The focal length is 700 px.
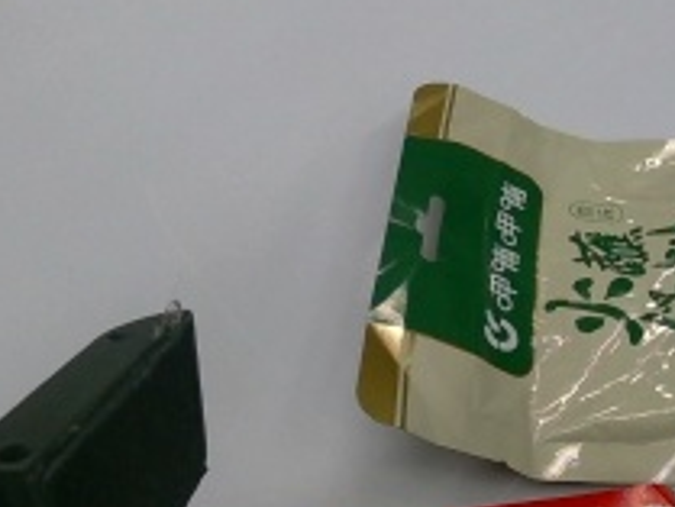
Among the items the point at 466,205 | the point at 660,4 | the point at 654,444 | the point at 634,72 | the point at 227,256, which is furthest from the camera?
the point at 660,4

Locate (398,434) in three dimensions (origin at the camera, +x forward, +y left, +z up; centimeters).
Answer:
(18.7, -1.7, -4.9)

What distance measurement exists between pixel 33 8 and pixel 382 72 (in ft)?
0.55

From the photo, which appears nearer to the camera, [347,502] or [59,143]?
[347,502]

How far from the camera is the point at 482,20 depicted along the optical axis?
0.29 m

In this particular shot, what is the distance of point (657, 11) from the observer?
0.932 ft

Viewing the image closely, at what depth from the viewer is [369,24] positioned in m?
0.30

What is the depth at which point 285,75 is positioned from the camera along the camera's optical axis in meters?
0.29

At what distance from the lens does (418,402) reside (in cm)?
16.6

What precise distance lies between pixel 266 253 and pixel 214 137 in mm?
61

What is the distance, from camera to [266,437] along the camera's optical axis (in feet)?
0.63

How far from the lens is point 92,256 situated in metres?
0.24

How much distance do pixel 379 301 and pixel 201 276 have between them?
0.07 meters

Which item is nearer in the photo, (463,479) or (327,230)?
(463,479)

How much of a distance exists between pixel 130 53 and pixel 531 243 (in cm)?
19.0

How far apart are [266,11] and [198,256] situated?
13.3 centimetres

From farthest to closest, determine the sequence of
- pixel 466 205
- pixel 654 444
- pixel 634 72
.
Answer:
pixel 634 72 → pixel 466 205 → pixel 654 444

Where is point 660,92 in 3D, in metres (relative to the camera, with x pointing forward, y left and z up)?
(0.255, -0.121, 0.061)

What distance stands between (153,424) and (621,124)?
8.52 inches

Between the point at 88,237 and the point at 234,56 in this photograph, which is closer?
the point at 88,237

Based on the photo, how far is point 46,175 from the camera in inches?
10.58

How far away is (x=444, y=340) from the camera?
0.18 metres

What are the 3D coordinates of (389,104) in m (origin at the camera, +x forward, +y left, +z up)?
(0.269, -0.020, 0.056)
